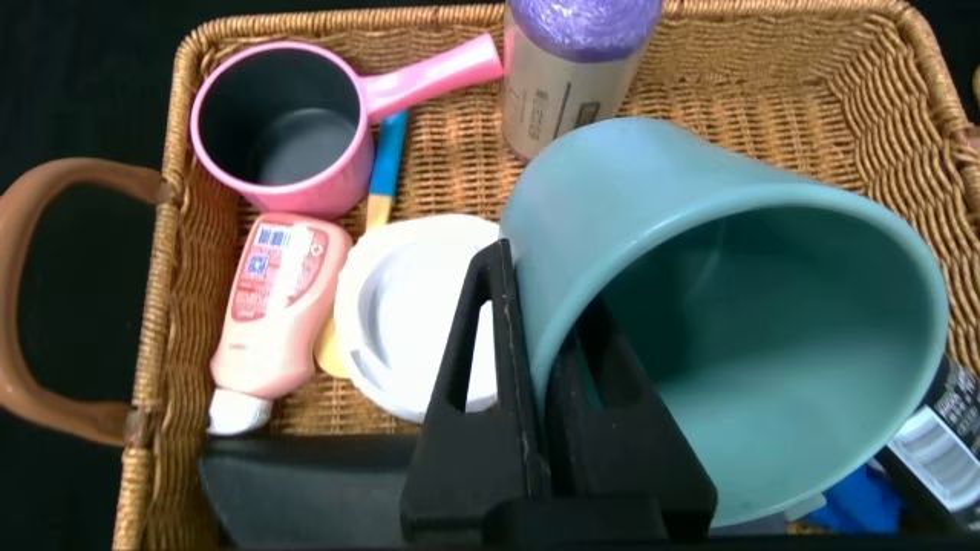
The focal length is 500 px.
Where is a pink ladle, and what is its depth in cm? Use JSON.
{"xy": [284, 124], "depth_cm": 29.3}
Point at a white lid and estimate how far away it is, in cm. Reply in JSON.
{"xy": [408, 312], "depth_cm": 24.5}
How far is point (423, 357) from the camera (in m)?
0.240
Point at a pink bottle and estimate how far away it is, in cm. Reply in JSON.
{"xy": [276, 306], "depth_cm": 24.4}
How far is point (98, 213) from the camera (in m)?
0.300
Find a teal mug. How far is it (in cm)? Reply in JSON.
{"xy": [767, 352], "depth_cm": 13.7}
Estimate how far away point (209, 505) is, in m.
0.231
